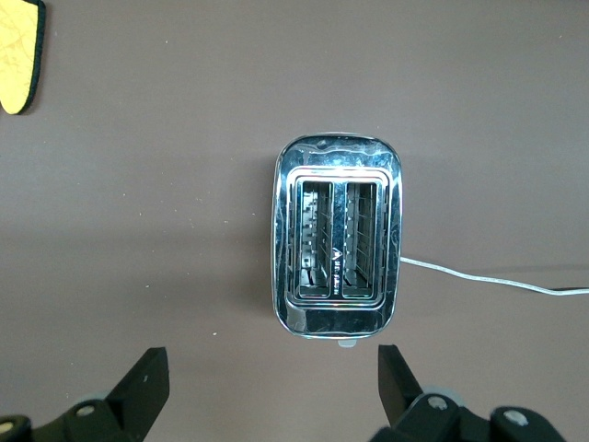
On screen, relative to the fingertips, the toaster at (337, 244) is higher.
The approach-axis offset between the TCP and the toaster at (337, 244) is 26.4 cm.
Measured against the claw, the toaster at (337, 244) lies right.
